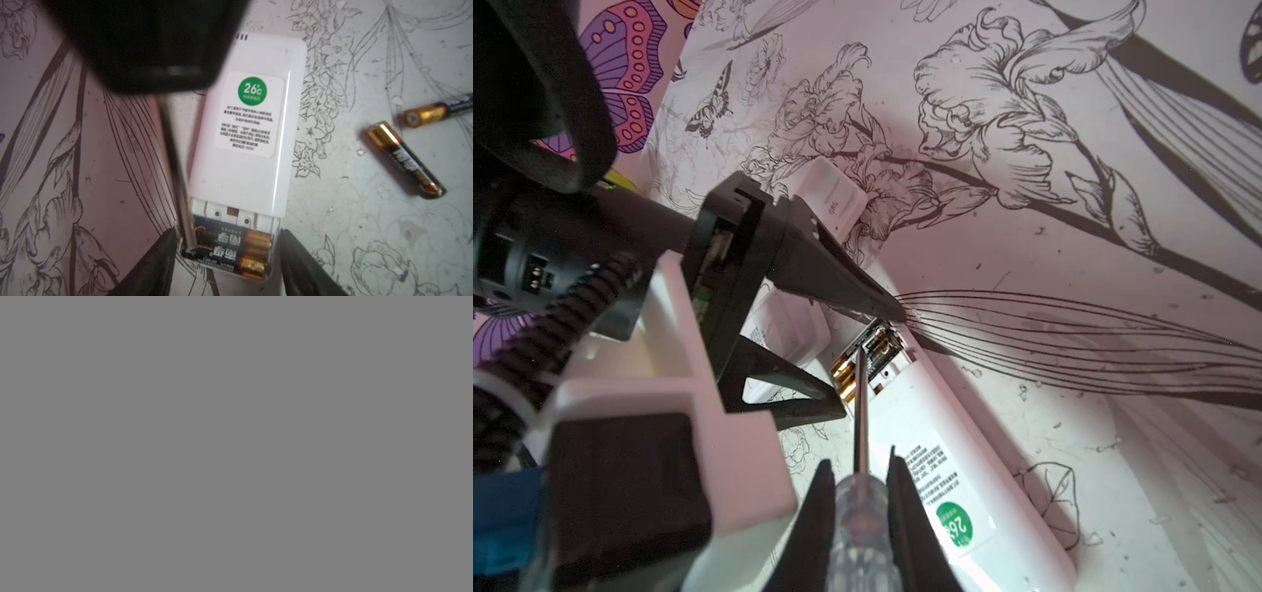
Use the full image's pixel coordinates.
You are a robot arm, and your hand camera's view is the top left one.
Q1. Along the direction of approach, how far does the white remote at <246, 159> lie ahead of the tips?
A1. around 0.014 m

Q2. Across and up/down, how far is the white remote at <246, 159> from where the TCP is pointing?
A2. 0.011 m right; 0.042 m up

